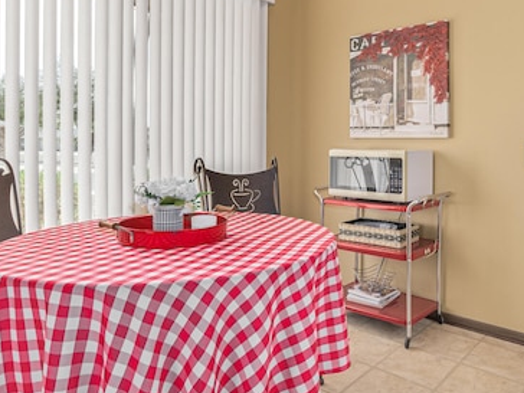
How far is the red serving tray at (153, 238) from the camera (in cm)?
141.7
